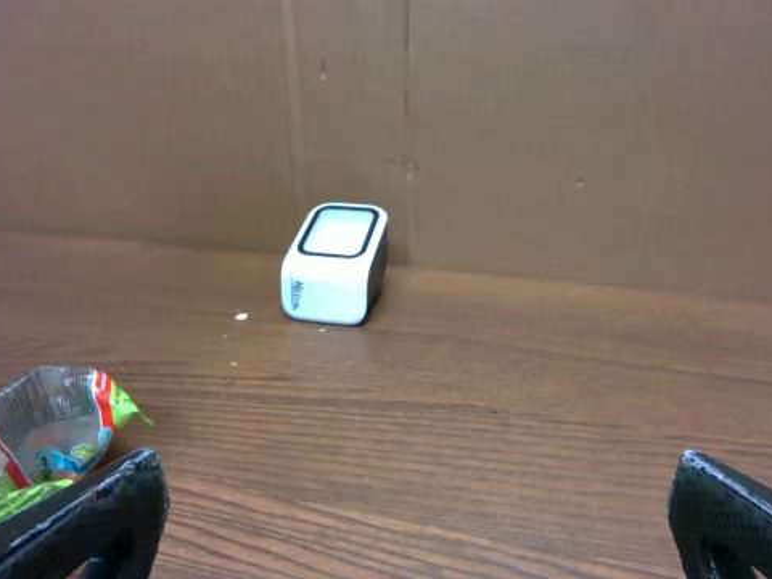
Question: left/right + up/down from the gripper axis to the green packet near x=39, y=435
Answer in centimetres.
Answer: 22.3 cm to the left; 13.5 cm down.

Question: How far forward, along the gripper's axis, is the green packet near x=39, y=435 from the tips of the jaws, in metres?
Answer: About 0.168 m.

